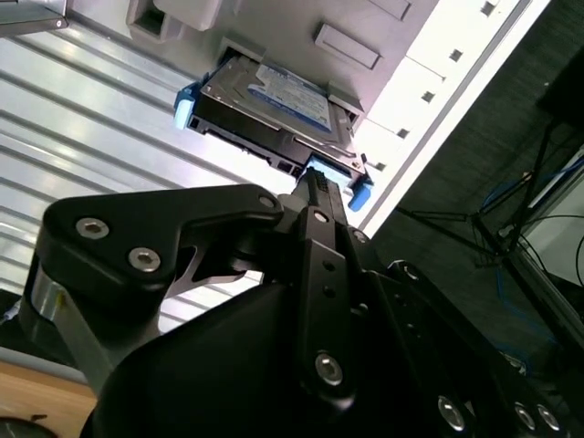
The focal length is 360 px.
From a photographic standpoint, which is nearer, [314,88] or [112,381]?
[112,381]

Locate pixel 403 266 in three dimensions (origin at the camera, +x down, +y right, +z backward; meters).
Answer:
(0.017, 0.037, -0.119)

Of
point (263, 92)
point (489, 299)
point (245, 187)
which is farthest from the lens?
point (489, 299)

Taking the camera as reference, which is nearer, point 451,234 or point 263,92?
point 263,92

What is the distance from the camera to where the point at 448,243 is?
1400 mm

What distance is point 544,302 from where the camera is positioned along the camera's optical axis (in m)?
0.952

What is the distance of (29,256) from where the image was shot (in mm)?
439

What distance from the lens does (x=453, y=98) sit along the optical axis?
0.330m

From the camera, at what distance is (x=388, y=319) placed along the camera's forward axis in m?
0.084

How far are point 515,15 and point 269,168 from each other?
9.82 inches

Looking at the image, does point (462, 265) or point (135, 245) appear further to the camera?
point (462, 265)

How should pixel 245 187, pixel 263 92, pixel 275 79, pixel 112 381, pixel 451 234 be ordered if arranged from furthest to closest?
pixel 451 234 → pixel 275 79 → pixel 263 92 → pixel 245 187 → pixel 112 381

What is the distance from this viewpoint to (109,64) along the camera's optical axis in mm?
324

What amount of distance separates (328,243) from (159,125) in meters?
0.298

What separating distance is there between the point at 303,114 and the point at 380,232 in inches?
47.70

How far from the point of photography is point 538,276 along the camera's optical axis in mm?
1046

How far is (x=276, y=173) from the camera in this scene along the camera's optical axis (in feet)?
1.239

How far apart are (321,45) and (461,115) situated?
0.150 meters

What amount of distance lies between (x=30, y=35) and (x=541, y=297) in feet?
3.839

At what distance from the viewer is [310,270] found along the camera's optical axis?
88 millimetres

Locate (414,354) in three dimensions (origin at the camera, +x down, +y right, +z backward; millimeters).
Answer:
(29, 26, -75)

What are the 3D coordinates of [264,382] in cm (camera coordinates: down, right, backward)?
(3.0, -0.5, -6.4)

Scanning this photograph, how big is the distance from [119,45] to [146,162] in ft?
0.368
